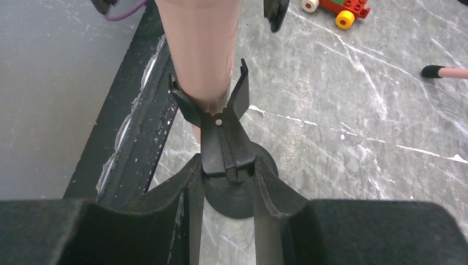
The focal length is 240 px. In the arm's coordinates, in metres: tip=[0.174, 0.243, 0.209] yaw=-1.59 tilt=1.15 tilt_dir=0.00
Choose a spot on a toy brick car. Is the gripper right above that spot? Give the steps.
Toy brick car: pixel (355, 12)
Going straight down, the gripper lands at: (229, 161)
Gap right in the picture ≈ 0.182 m
Gap up in the picture ≈ 0.264 m
Picture right, in the arm's axes = (cos(yaw), sin(yaw)) = (cos(-1.59), sin(-1.59)) = (-0.019, -1.000)
Picture up, in the arm's axes = (-sin(yaw), cos(yaw)) = (1.000, -0.019)
Move = gap right × picture right + gap up × picture up = 0.182 × (-0.019, -1.000) + 0.264 × (1.000, -0.019) = (0.261, -0.187) m
Goal = tip + move = (0.174, 0.243) + (0.261, -0.187) = (0.435, 0.056) m
Length of the move = √(0.261² + (-0.187)²) = 0.321 m
Lined up (within 0.02 m)? 0.321 ≥ 0.02, so no
